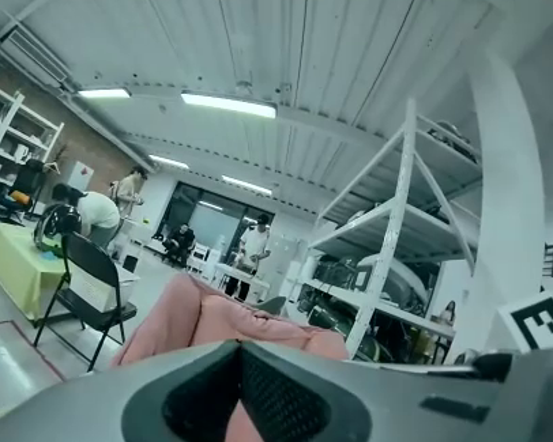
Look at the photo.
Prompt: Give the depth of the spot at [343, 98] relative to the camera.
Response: around 2.2 m

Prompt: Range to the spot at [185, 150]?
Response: around 4.5 m

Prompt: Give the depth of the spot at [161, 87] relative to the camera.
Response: around 2.6 m

